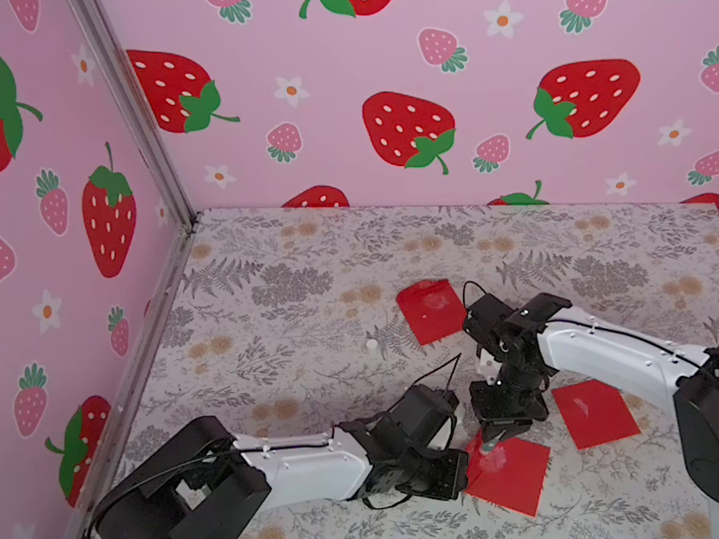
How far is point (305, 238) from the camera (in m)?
1.200
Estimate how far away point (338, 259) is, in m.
1.167
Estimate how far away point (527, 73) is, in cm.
102.9
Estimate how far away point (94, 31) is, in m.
0.920
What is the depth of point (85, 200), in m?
0.933
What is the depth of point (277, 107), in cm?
107.7
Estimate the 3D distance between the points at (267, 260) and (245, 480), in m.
0.746
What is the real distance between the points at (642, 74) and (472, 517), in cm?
79.2
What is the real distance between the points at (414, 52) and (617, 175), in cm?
49.8
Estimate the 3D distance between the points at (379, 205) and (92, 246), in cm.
54.0
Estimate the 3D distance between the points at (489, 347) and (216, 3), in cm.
69.3
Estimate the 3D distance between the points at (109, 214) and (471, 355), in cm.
66.7
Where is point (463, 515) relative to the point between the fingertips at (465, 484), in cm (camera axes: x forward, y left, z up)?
-2.2, 0.5, -3.6
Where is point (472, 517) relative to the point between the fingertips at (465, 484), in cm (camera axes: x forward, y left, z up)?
-2.2, -0.8, -4.0
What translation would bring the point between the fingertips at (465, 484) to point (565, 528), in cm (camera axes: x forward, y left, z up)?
-3.4, -14.1, -5.1
